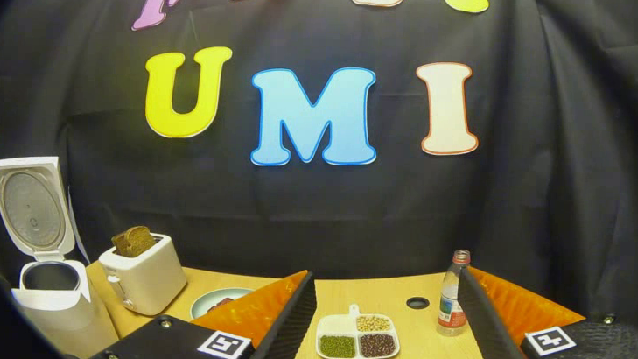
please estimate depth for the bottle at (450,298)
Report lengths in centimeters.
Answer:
About 39.8 cm
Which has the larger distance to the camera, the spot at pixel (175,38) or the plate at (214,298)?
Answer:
The spot at pixel (175,38)
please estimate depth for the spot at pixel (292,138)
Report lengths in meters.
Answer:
About 0.759 m
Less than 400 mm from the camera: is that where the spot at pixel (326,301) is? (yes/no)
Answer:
No
